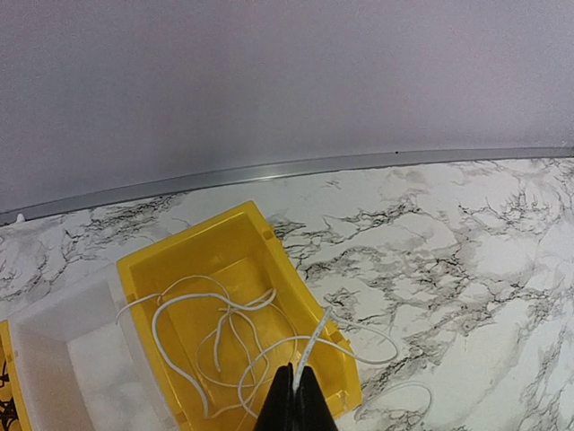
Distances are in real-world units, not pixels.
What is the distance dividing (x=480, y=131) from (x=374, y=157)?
186 mm

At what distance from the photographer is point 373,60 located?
0.27 metres

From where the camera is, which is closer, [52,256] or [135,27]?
[135,27]

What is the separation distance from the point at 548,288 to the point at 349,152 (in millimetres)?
328

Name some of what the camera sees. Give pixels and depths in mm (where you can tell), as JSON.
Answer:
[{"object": "white bin", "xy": [63, 341], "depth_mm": 224}, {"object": "yellow bin", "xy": [180, 237], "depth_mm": 217}, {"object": "white cable", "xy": [239, 306]}]

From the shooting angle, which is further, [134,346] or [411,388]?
[411,388]

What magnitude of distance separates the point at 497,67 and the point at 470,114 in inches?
3.21

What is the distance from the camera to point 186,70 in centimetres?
23.7

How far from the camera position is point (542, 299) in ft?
0.93

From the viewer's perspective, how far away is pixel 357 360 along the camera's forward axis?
0.824 feet

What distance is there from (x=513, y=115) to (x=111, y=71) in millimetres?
523

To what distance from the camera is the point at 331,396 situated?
19.8 centimetres

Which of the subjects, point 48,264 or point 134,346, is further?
point 48,264

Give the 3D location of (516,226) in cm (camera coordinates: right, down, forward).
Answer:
(30.7, 0.7, 33.8)

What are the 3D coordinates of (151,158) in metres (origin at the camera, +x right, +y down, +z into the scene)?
(-0.162, -0.072, 0.317)

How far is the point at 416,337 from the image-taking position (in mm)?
263

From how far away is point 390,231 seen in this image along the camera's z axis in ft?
1.06

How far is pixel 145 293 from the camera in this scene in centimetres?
20.5
